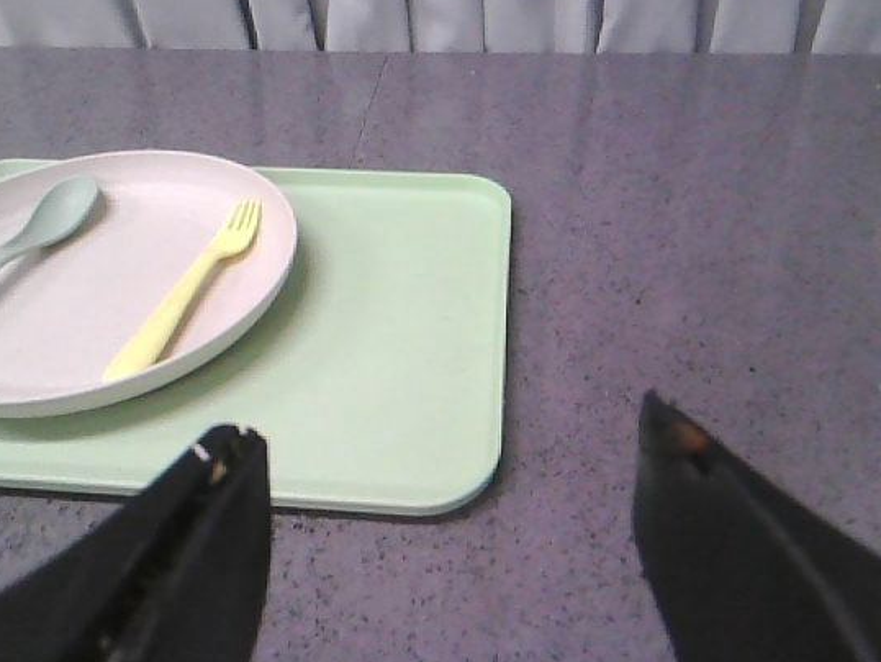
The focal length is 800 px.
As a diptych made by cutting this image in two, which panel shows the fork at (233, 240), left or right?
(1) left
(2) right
1
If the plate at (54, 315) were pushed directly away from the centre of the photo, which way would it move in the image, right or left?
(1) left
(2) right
1
